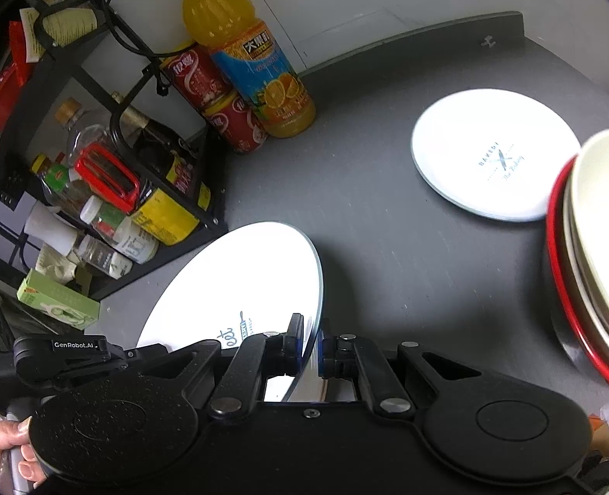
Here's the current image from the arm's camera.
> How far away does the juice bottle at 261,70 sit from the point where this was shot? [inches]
11.4 inches.
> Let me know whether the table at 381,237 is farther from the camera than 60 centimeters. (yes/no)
No.
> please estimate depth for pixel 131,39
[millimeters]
261 millimeters.
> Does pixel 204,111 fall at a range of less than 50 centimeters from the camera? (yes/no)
Yes.
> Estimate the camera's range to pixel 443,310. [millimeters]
192 millimeters.
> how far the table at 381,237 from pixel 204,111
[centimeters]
29.2 centimeters.
